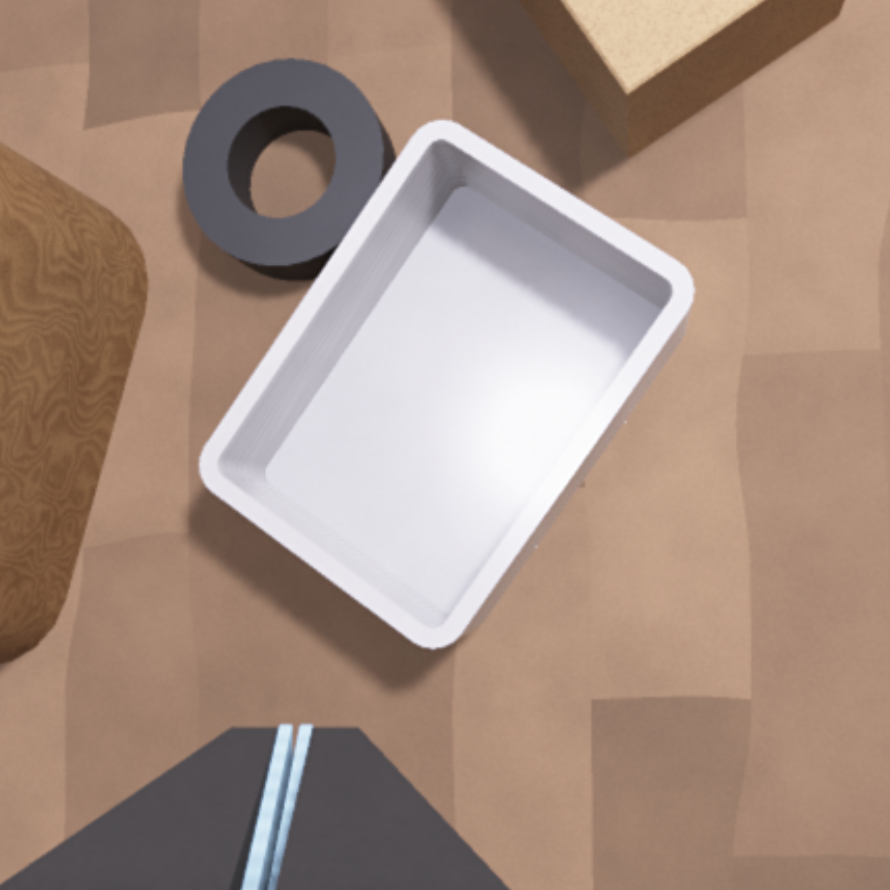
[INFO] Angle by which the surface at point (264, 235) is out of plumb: 90 deg
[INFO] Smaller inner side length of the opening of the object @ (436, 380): 7.2 cm
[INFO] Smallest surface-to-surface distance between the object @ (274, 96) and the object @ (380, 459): 0.8 cm
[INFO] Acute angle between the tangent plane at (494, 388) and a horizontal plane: 0 deg
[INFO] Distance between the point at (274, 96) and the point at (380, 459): 10.7 cm
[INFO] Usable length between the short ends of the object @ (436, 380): 10.2 cm
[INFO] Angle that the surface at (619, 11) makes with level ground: 0 deg
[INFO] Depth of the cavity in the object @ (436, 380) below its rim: 3.8 cm
